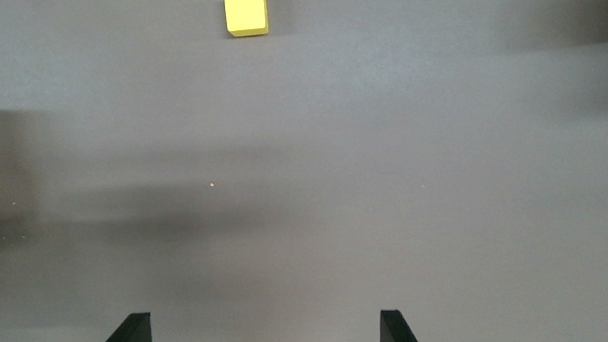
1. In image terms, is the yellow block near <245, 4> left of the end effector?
yes
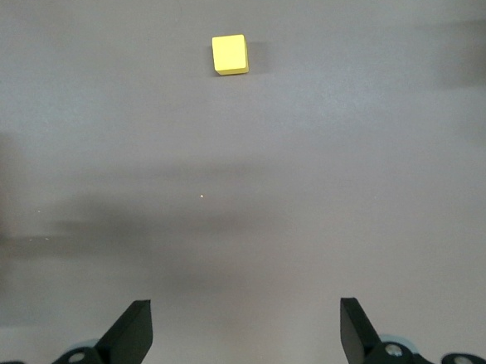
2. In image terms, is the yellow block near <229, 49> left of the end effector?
yes
